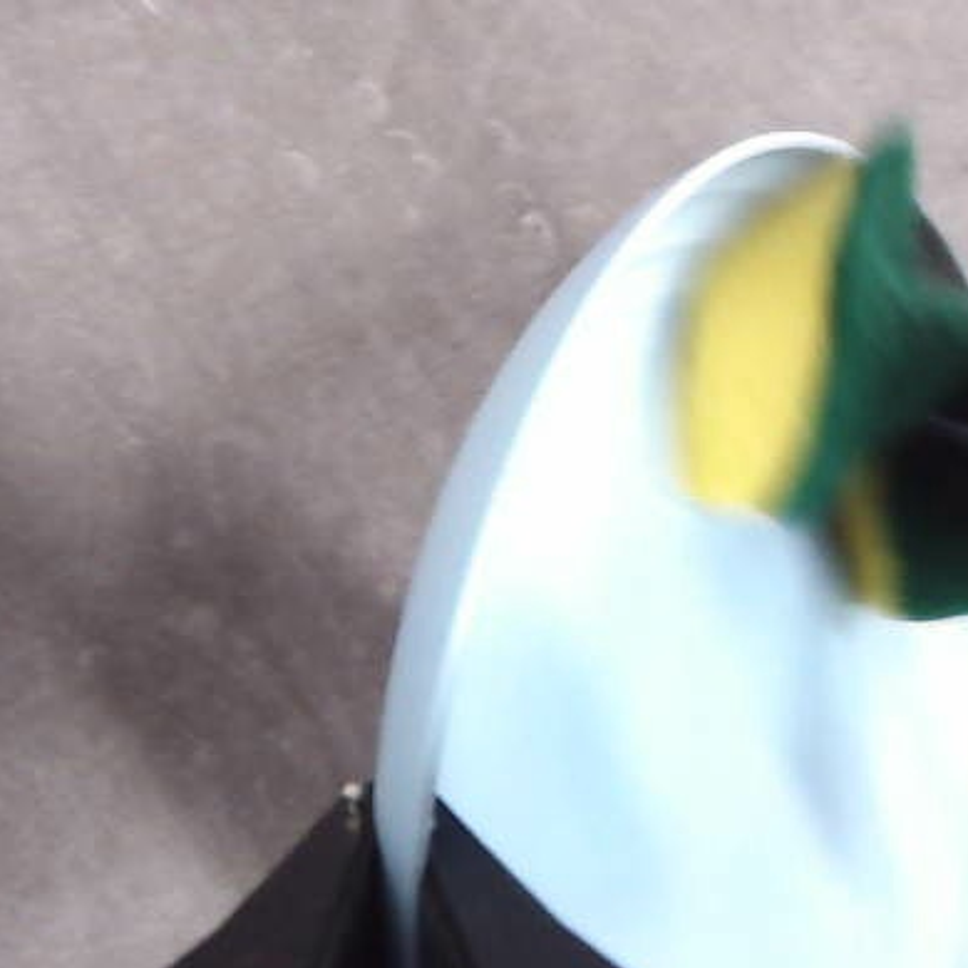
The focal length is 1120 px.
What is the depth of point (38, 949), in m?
0.257
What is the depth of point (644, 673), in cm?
16.1
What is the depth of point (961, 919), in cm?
20.7
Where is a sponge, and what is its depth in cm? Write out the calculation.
Position in the image: (827, 341)
Edge pixels: (750, 220), (951, 613)
Span in the image = √((951 - 750)² + (613 - 220)²) = 441 px
Physical span ≈ 7.3 cm
Depth = focal length · physical span / span in the image = 1120 · 7.3 / 441 = 18.5 cm
